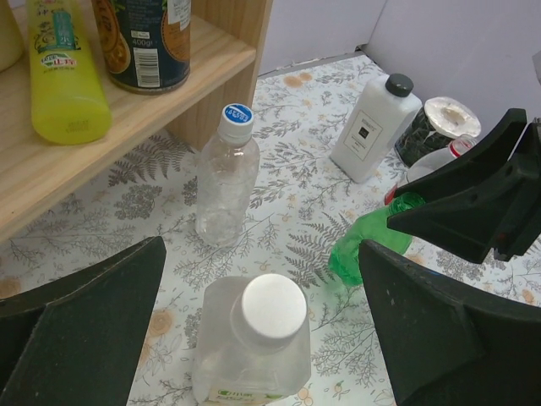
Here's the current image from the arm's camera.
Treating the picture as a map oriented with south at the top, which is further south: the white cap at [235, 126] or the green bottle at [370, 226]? The white cap.
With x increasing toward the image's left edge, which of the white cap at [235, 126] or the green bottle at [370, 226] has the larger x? The white cap.
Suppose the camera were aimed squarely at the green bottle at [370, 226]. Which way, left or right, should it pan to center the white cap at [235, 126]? Left.
